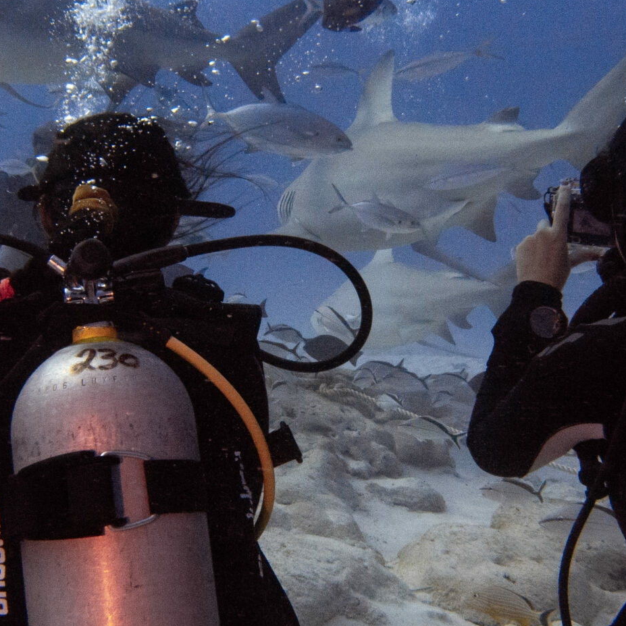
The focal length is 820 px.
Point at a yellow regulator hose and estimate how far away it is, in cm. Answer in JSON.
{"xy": [249, 428], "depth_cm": 85.3}
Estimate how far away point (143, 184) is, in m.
0.96
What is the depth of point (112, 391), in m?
0.73
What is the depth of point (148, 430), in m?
0.73
